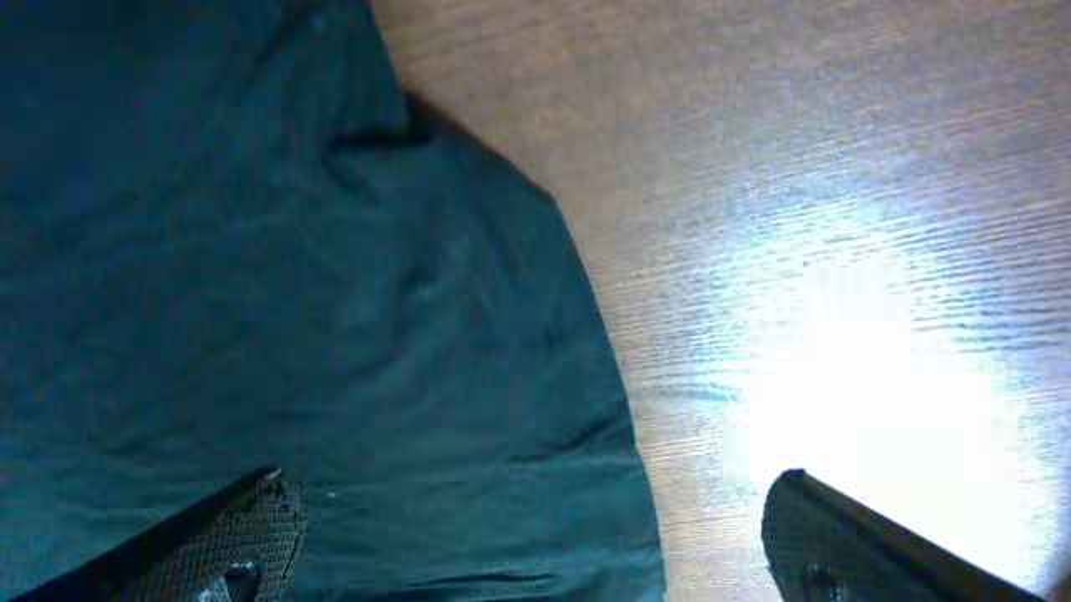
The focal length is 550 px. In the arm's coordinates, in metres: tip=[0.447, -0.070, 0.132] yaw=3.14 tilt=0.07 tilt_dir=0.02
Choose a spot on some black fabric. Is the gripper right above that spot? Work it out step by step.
Black fabric: pixel (298, 301)
Where the gripper would land: (557, 244)
Error right in the picture ≈ -0.114 m
Error up in the picture ≈ -0.030 m
Picture right, in the arm's axes = (cos(yaw), sin(yaw)) = (cos(3.14), sin(3.14)) = (-1.000, 0.002)
Picture up, in the arm's axes = (-sin(yaw), cos(yaw)) = (-0.002, -1.000)
Move = error right * picture right + error up * picture up = -0.114 * (-1.000, 0.002) + (-0.030) * (-0.002, -1.000) = (0.114, 0.030) m
Goal = tip + move = (0.447, -0.070) + (0.114, 0.030) = (0.561, -0.040) m
Distance to move = sqrt(0.114^2 + 0.030^2) = 0.118 m
Lined up (within 0.02 m)? 0.118 >= 0.02, so no
